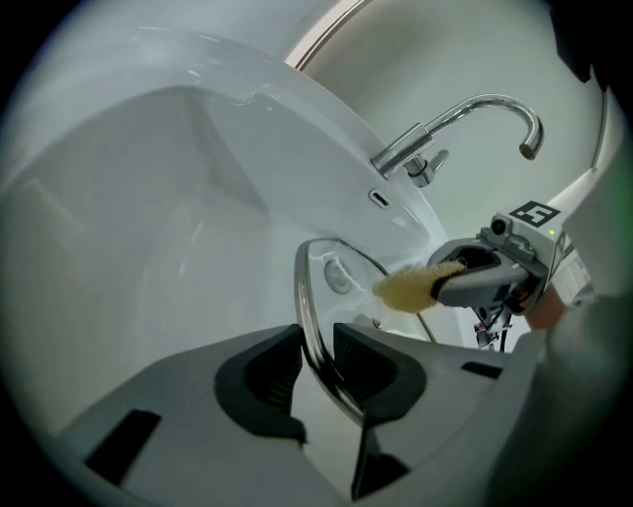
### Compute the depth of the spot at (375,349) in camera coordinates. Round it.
0.06 m.

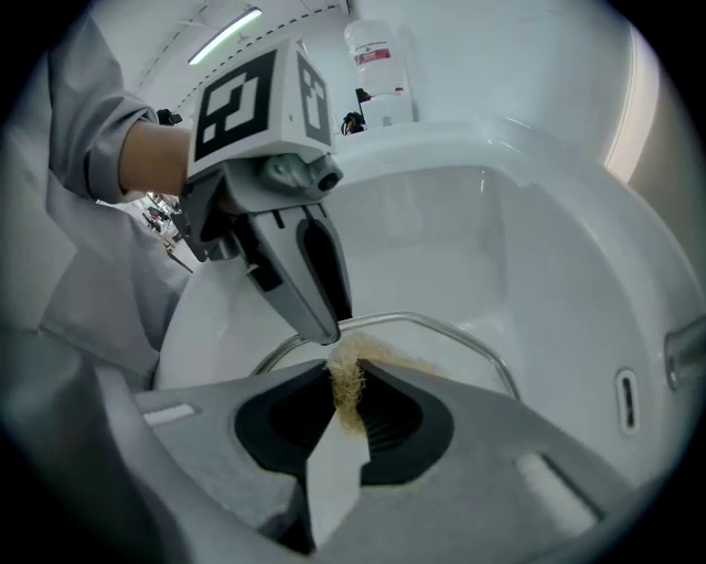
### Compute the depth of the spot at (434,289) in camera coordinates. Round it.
0.23 m.

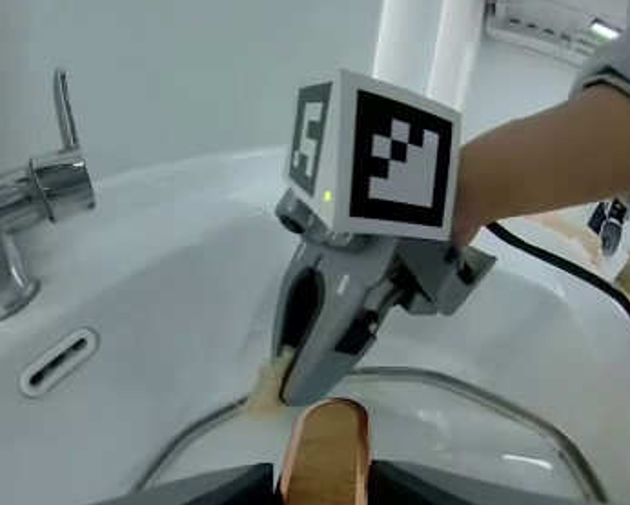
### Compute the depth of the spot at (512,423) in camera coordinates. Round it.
0.21 m.

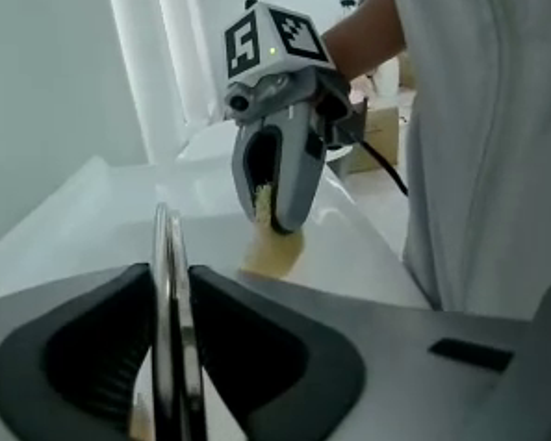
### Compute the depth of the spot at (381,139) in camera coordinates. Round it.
2.36 m.

